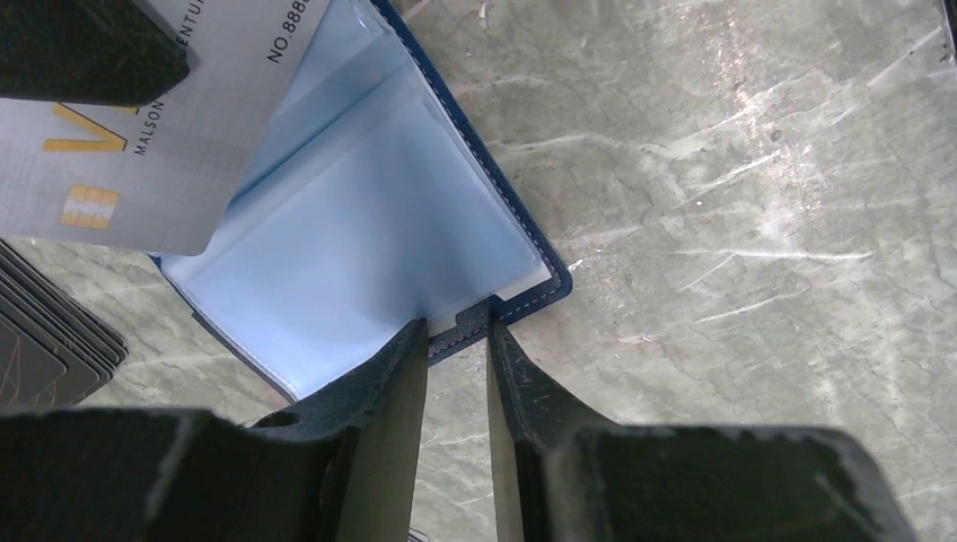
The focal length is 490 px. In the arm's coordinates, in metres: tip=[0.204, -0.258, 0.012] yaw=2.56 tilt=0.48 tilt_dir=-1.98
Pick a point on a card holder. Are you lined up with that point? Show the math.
Card holder: pixel (377, 236)
Going straight down, the gripper lands at: (457, 330)
Offset right in the picture ≈ -0.022 m
Offset up in the picture ≈ 0.030 m
Picture right, in the arm's axes = (cos(yaw), sin(yaw)) = (cos(2.56), sin(2.56)) = (-0.836, 0.549)
Picture up, in the arm's axes = (-sin(yaw), cos(yaw)) = (-0.549, -0.836)
Move = offset right × picture right + offset up × picture up = -0.022 × (-0.836, 0.549) + 0.030 × (-0.549, -0.836) = (0.002, -0.037) m
Target = tip + move = (0.204, -0.258) + (0.002, -0.037) = (0.206, -0.295) m
Length of the move = √(0.002² + (-0.037)²) = 0.037 m
Lined up (within 0.02 m)? 0.037 ≥ 0.02, so no
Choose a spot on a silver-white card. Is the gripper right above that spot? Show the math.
Silver-white card: pixel (121, 177)
Going straight down, the gripper lands at: (457, 330)
Offset right in the picture ≈ -0.067 m
Offset up in the picture ≈ 0.053 m
Picture right, in the arm's axes = (cos(yaw), sin(yaw)) = (cos(2.56), sin(2.56)) = (-0.836, 0.549)
Picture up, in the arm's axes = (-sin(yaw), cos(yaw)) = (-0.549, -0.836)
Move = offset right × picture right + offset up × picture up = -0.067 × (-0.836, 0.549) + 0.053 × (-0.549, -0.836) = (0.027, -0.081) m
Target = tip + move = (0.204, -0.258) + (0.027, -0.081) = (0.231, -0.339) m
Length of the move = √(0.027² + (-0.081)²) = 0.085 m
Lined up (within 0.02 m)? 0.085 ≥ 0.02, so no
